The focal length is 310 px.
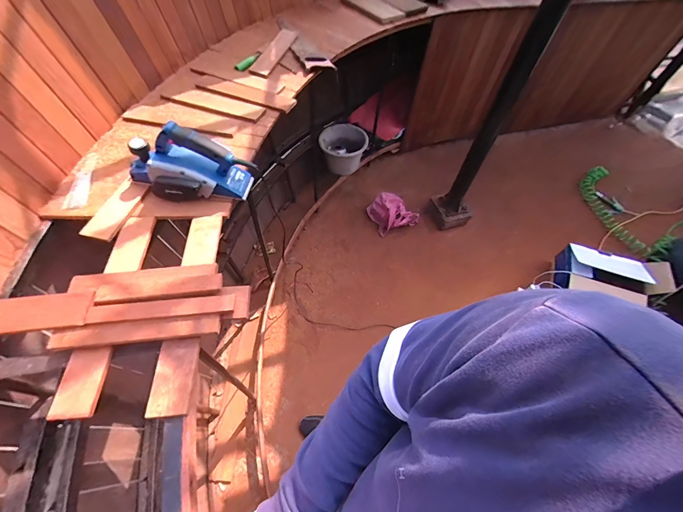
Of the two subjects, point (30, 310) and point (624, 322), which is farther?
point (30, 310)

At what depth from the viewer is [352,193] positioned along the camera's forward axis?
1.88 m

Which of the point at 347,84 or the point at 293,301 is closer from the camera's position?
the point at 293,301

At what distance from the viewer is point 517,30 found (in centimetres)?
166.0

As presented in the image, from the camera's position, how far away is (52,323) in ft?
1.73

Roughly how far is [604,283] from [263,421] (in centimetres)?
158.1

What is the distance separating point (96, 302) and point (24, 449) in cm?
38.4

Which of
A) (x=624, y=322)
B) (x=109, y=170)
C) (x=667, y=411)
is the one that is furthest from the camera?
(x=109, y=170)

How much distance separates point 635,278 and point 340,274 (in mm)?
1304

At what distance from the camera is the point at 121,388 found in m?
0.90

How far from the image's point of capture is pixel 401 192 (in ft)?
6.97

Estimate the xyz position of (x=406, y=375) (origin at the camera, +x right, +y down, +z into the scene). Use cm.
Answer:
(6.6, 12.2, 31.1)

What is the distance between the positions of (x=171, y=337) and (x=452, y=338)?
1.592 ft

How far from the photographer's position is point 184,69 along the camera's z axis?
1.04 meters

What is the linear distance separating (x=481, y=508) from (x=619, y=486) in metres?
0.07

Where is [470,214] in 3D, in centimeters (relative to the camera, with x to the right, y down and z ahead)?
(70.7, -22.6, 168.5)

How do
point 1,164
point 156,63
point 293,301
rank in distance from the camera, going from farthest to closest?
point 293,301 → point 156,63 → point 1,164

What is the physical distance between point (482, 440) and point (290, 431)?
3.942 ft

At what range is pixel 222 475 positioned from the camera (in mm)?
1106

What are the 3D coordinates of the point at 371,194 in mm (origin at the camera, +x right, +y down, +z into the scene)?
(194, -396, 1970)

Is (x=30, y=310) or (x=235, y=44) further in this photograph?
(x=235, y=44)

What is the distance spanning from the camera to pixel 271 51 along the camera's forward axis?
1.09 meters

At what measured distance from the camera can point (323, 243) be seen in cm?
169.0
